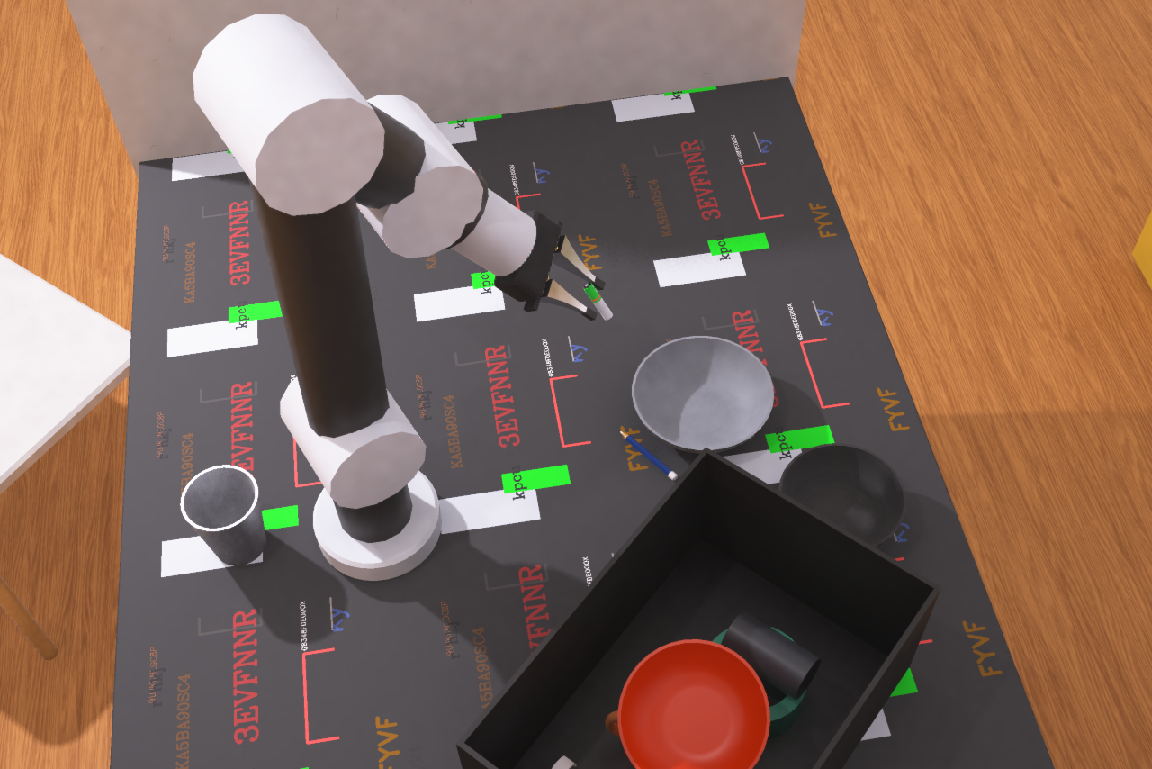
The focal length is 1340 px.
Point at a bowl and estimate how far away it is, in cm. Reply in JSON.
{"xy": [694, 710], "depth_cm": 123.3}
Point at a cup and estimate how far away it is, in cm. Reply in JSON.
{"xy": [224, 507], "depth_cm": 145.6}
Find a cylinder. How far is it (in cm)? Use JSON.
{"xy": [772, 655], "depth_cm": 126.8}
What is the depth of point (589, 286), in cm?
139.2
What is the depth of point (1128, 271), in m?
2.807
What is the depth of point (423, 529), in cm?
143.1
